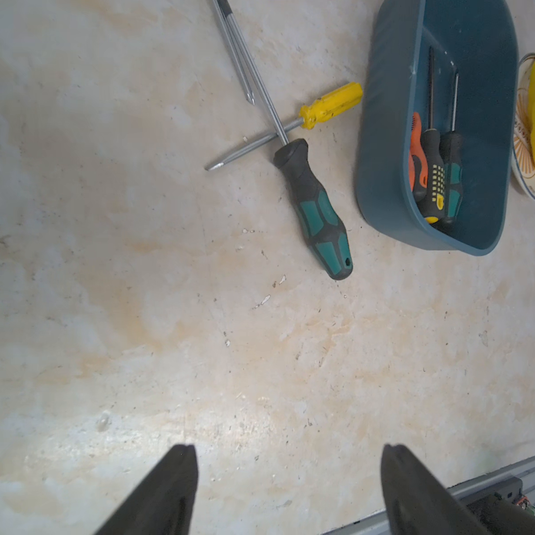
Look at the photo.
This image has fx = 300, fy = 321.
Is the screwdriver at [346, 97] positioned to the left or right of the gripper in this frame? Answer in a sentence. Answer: The side of the gripper that the screwdriver at [346, 97] is on is the right.
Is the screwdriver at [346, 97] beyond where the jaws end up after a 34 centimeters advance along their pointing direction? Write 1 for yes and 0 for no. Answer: 0
